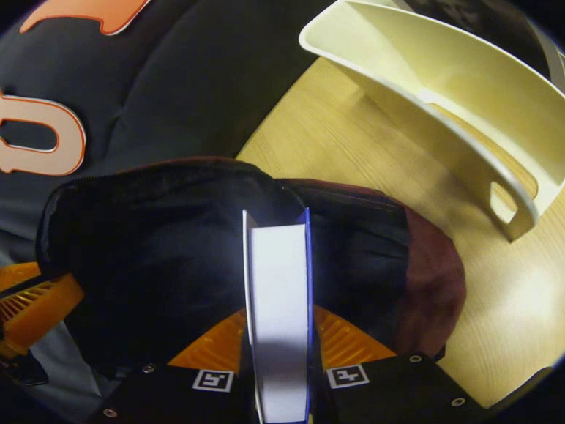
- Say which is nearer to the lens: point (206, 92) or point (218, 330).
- point (218, 330)
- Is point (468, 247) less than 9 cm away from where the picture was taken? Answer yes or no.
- no
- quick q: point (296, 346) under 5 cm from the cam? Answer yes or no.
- no
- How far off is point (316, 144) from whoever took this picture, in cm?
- 37.4 cm
